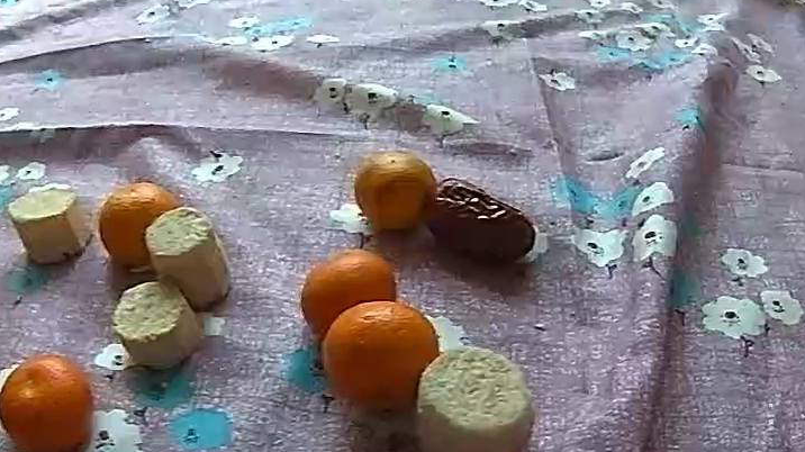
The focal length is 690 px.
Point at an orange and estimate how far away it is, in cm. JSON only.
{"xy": [381, 345], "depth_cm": 20.5}
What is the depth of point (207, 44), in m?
0.422
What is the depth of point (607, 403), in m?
0.191
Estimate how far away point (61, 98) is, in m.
0.420
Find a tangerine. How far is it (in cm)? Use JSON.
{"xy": [44, 401], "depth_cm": 20.6}
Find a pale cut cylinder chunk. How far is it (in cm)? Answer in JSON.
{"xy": [475, 406], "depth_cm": 18.7}
